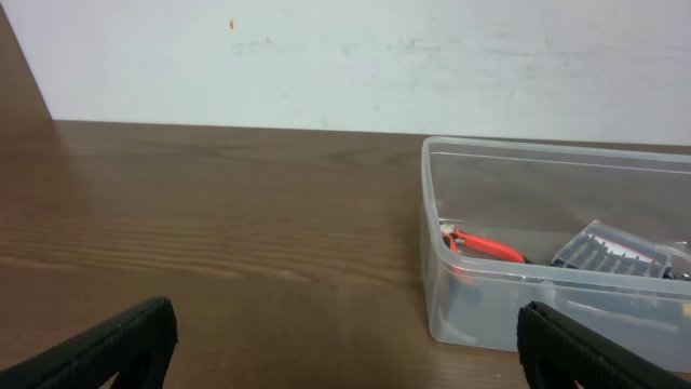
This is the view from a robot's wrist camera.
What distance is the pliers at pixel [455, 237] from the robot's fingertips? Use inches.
The pliers at pixel [455, 237] sits 11.5 in from the gripper's fingertips.
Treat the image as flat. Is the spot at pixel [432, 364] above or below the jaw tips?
The spot at pixel [432, 364] appears below the jaw tips in the image.
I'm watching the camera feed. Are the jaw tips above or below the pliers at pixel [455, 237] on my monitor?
In the picture, the jaw tips are below the pliers at pixel [455, 237].
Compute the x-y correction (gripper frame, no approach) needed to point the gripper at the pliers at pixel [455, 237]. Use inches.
The alignment correction needed for the pliers at pixel [455, 237] in gripper coordinates is 4.4 in right and 5.0 in down.
